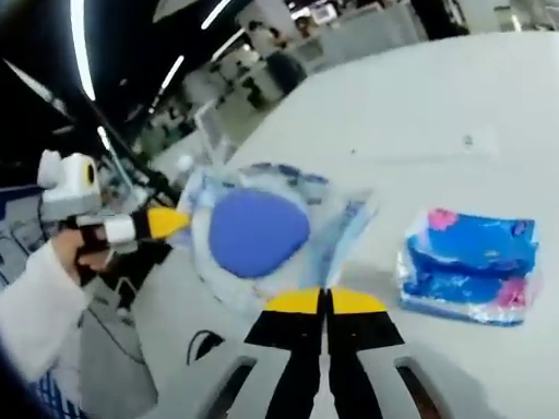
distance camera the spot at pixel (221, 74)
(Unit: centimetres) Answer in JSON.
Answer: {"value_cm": 412.6}
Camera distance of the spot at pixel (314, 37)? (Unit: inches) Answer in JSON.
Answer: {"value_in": 74.8}
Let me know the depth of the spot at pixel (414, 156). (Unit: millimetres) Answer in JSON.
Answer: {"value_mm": 283}
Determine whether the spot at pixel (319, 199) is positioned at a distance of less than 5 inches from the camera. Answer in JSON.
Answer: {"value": false}
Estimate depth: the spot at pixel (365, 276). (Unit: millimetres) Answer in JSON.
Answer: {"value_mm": 229}
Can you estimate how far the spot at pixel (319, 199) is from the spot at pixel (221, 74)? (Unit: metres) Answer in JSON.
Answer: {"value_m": 4.991}
